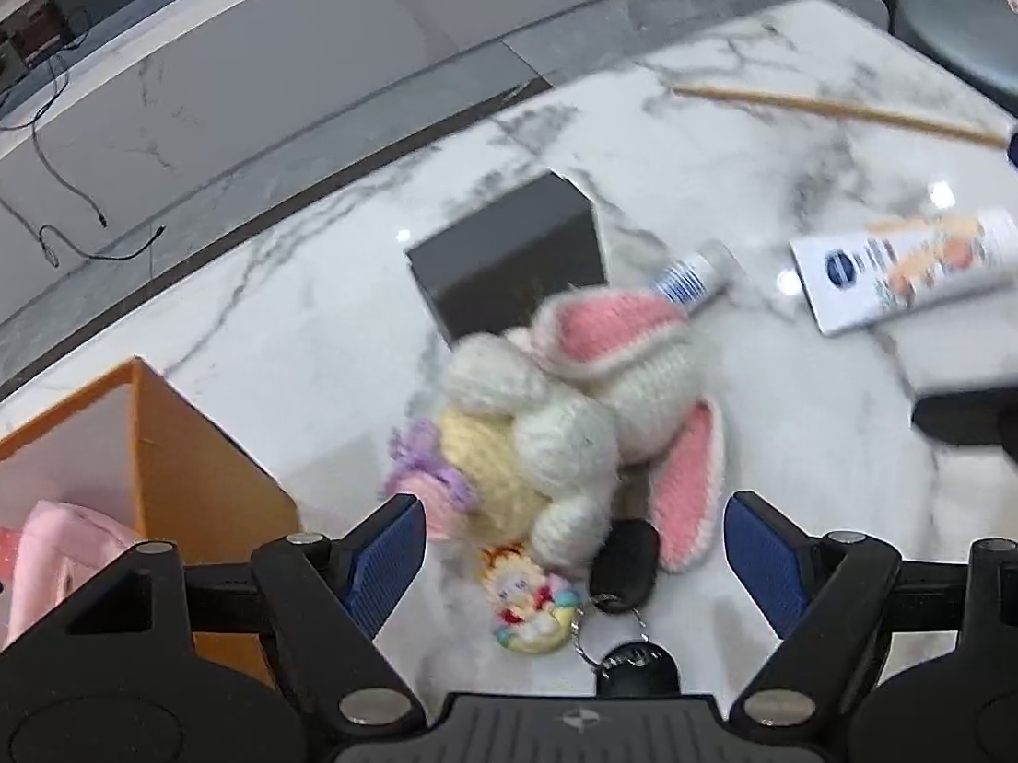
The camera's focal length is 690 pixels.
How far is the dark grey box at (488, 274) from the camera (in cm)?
27.0
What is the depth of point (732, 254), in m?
0.335
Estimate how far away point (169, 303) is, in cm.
38.9
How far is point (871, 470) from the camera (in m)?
0.259
